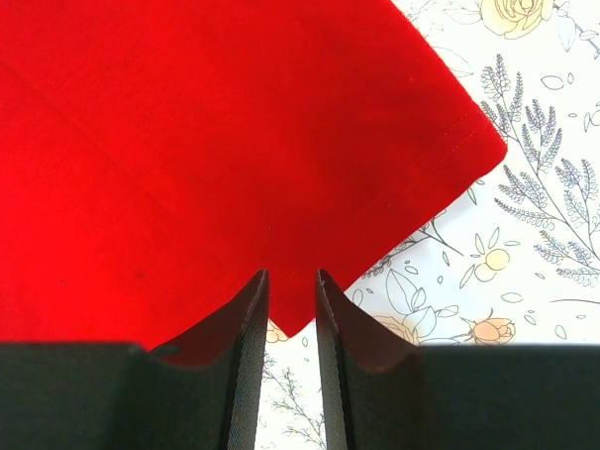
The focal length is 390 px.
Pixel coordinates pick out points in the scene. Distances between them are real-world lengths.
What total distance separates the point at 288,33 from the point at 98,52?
0.255ft

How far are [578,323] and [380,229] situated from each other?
0.351 feet

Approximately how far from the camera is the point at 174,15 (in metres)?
0.15

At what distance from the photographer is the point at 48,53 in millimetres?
157

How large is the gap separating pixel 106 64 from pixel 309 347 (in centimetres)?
16.0

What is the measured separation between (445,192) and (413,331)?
0.241 feet

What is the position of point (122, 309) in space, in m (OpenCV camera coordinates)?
(-0.090, 0.043, 0.193)

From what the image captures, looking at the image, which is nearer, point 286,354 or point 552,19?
point 552,19

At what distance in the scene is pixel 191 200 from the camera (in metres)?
0.17

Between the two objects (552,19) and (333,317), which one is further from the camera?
(552,19)

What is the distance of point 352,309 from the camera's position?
0.334ft

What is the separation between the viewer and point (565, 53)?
0.14m

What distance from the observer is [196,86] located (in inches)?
6.10

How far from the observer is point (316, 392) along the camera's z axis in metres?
0.21

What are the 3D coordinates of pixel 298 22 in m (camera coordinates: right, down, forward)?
(-0.001, -0.075, 0.144)

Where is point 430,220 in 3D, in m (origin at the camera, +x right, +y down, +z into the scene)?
(0.055, -0.002, 0.164)

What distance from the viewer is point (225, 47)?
0.15m

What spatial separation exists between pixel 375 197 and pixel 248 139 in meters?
0.06

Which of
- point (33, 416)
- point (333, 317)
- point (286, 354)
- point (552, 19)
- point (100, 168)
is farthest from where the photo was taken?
point (286, 354)

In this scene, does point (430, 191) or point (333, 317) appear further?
point (430, 191)

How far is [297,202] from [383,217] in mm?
37

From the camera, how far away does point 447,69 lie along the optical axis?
145mm

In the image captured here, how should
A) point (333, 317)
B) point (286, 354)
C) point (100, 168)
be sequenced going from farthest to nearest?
point (286, 354)
point (100, 168)
point (333, 317)
